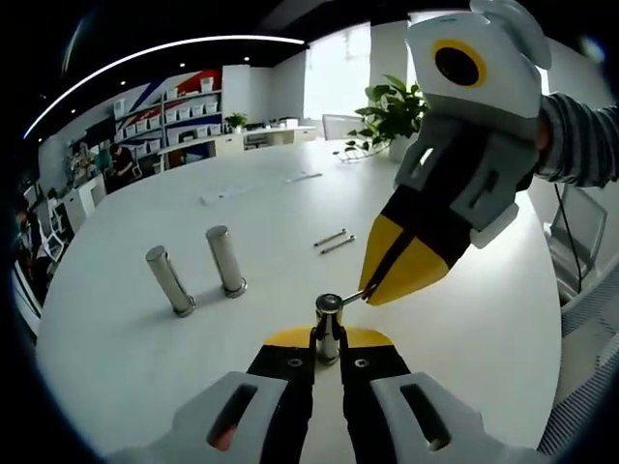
The range from the camera to the spot at pixel x=438, y=120 is 10.1 cm.
The spot at pixel x=256, y=101 is farther from the camera than the spot at pixel x=343, y=280 by 416.8 cm.
The range from the camera to the spot at pixel x=326, y=357 is 12.0 cm.
The range from the camera to the spot at pixel x=245, y=317 is 15.3 cm.
Measured from the camera, the spot at pixel x=384, y=92 is 59.6 cm away.
